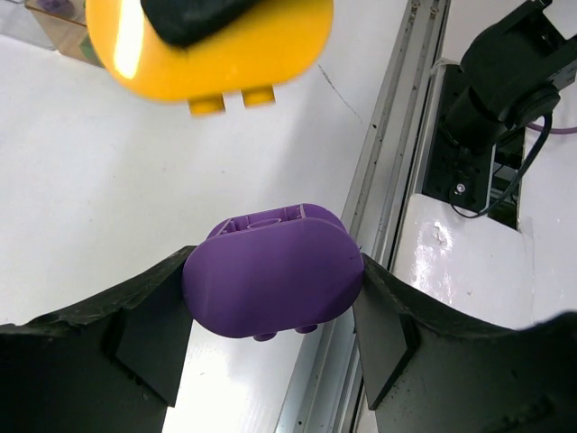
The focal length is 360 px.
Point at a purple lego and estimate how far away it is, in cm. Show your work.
Location: (279, 270)
Edges: (184, 292), (360, 257)
Size in the image = √((360 − 184)² + (292 − 257)²) = 179 px
Real size ≈ 6.1 cm
Depth = focal length × real size / size in the image = 360 × 6.1 / 179 = 12.3 cm
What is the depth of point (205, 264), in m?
0.118
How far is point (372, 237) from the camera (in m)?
0.384
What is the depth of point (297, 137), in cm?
40.8
